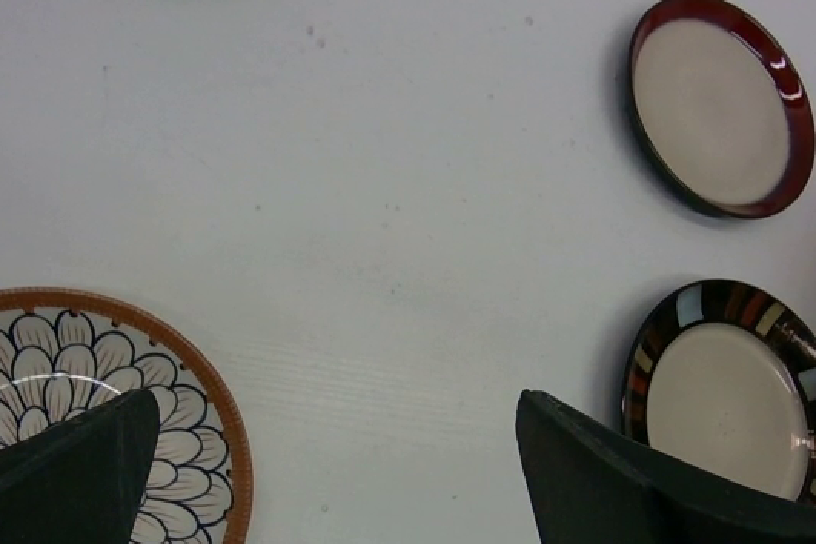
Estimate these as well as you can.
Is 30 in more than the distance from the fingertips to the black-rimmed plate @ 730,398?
yes

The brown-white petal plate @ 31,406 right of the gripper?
no

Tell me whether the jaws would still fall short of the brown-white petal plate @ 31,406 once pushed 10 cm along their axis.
no

